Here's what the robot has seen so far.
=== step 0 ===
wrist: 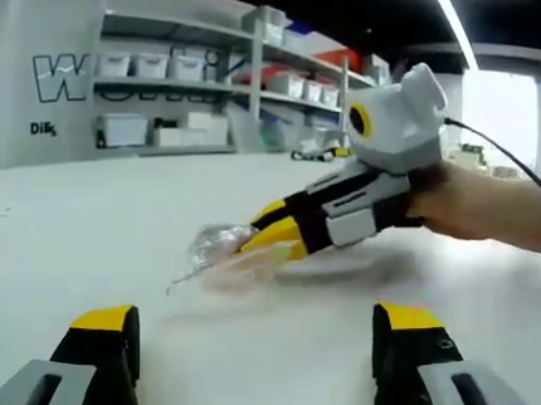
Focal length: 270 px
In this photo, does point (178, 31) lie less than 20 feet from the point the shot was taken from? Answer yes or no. Yes
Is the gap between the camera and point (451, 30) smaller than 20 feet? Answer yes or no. Yes
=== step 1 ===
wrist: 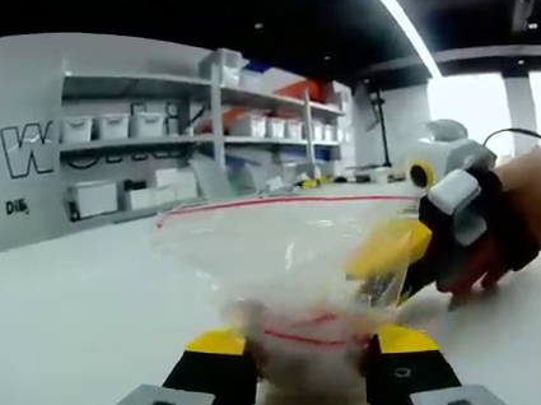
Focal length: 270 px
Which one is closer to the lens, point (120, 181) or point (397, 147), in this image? Point (120, 181)
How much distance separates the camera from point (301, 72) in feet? 13.7 feet
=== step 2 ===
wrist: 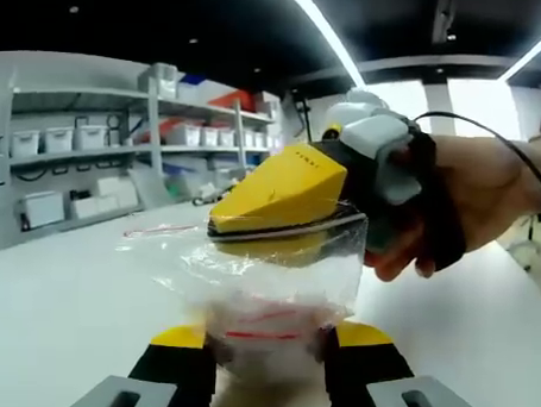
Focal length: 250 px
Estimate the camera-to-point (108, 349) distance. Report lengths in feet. 0.5 feet
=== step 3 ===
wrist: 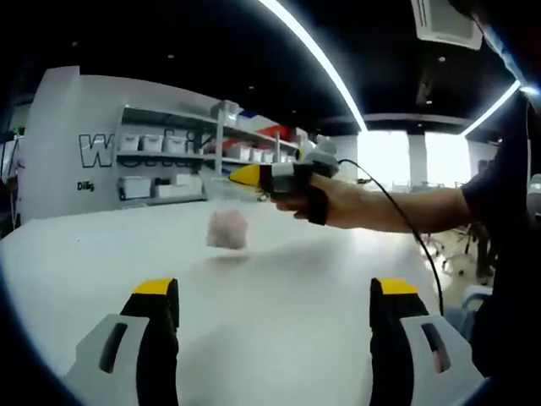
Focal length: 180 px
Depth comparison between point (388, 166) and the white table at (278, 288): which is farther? Point (388, 166)
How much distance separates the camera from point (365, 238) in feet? 1.3 feet
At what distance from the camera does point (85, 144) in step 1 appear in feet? 5.6 feet
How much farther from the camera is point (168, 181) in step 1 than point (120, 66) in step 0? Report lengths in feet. 1.7 feet
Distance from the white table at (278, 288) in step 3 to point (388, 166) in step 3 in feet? 17.5 feet
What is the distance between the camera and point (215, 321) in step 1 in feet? 0.7 feet
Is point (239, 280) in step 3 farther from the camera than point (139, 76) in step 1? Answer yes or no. No
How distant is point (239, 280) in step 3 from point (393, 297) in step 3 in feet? 0.7 feet
